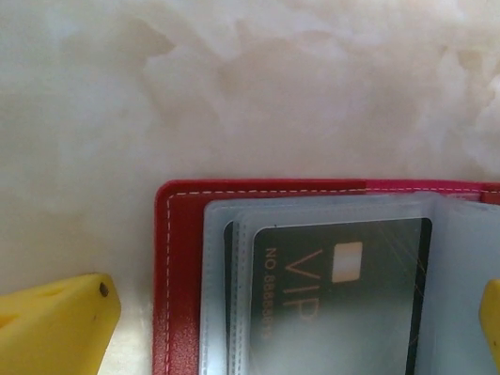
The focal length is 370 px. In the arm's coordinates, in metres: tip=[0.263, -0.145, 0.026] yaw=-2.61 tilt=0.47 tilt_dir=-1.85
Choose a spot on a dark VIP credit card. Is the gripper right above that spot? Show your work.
Dark VIP credit card: pixel (336, 290)
Where the gripper would land: (285, 278)
Error right in the picture ≈ 0.016 m
Error up in the picture ≈ -0.007 m
Picture right, in the arm's axes = (cos(yaw), sin(yaw)) = (cos(-2.61), sin(-2.61)) = (-0.862, -0.507)
Picture up, in the arm's axes = (-sin(yaw), cos(yaw)) = (0.507, -0.862)
Move = error right × picture right + error up × picture up = 0.016 × (-0.862, -0.507) + (-0.007) × (0.507, -0.862) = (-0.017, -0.002) m
New position = tip + move = (0.263, -0.145) + (-0.017, -0.002) = (0.246, -0.147) m
Length of the move = √((-0.017)² + (-0.002)²) = 0.017 m
Lined up (within 0.02 m)? 0.017 < 0.02, so yes
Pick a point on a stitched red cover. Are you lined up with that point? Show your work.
Stitched red cover: pixel (182, 199)
Where the gripper would land: (285, 278)
Error right in the picture ≈ -0.026 m
Error up in the picture ≈ 0.023 m
Picture right, in the arm's axes = (cos(yaw), sin(yaw)) = (cos(-2.61), sin(-2.61)) = (-0.862, -0.507)
Picture up, in the arm's axes = (-sin(yaw), cos(yaw)) = (0.507, -0.862)
Move = error right × picture right + error up × picture up = -0.026 × (-0.862, -0.507) + 0.023 × (0.507, -0.862) = (0.034, -0.007) m
New position = tip + move = (0.263, -0.145) + (0.034, -0.007) = (0.297, -0.152) m
Length of the move = √(0.034² + (-0.007)²) = 0.035 m
Lined up (within 0.02 m)? 0.035 ≥ 0.02, so no
